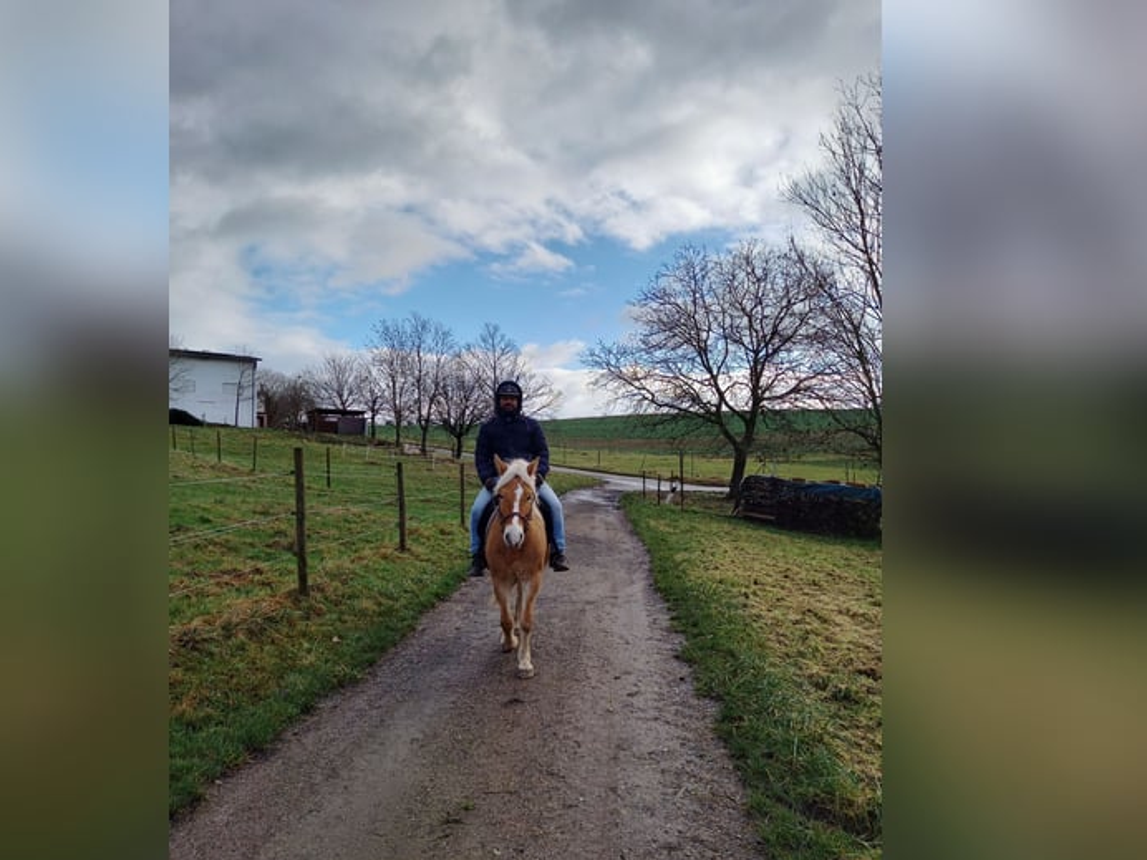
The palomino horse @ 516,555 sits 4.90 m from the camera.
